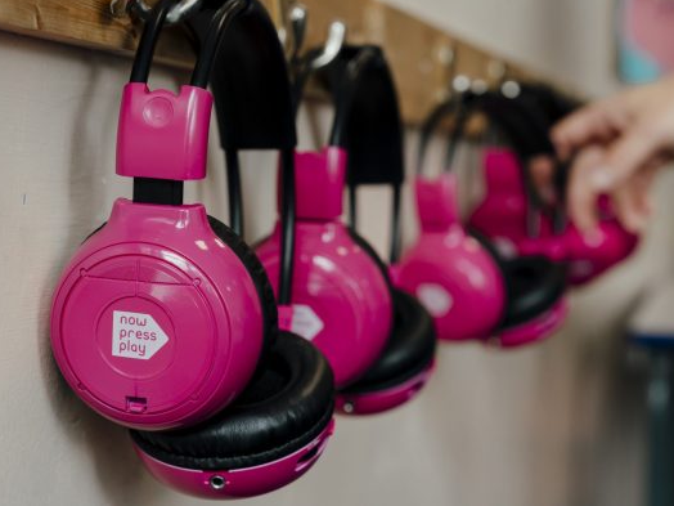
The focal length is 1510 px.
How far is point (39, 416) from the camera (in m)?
0.625
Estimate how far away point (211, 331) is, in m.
0.564
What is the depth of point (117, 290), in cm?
56.8
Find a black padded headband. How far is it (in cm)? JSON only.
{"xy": [251, 102], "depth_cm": 68.1}
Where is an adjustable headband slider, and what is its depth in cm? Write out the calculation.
Pixel: (163, 133)
Endpoints: (126, 175), (201, 88)
Size in pixels = √((201 - 126)² + (175 - 88)²) = 115 px
Actual size ≈ 4.4 cm
Depth = focal length × actual size / size in pixels = 1510 × 4.4 / 115 = 57.8 cm
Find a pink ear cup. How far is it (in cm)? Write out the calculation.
Pixel: (331, 273)
Endpoints: (305, 152), (354, 379)
Size in pixels = √((354 - 305)² + (379 - 152)²) = 232 px
Actual size ≈ 10.4 cm
Depth = focal length × actual size / size in pixels = 1510 × 10.4 / 232 = 67.7 cm
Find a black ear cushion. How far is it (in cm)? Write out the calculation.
Pixel: (256, 413)
Endpoints: (166, 462), (331, 372)
Size in pixels = √((331 - 166)² + (462 - 372)²) = 188 px
Actual size ≈ 7.3 cm
Depth = focal length × actual size / size in pixels = 1510 × 7.3 / 188 = 58.6 cm
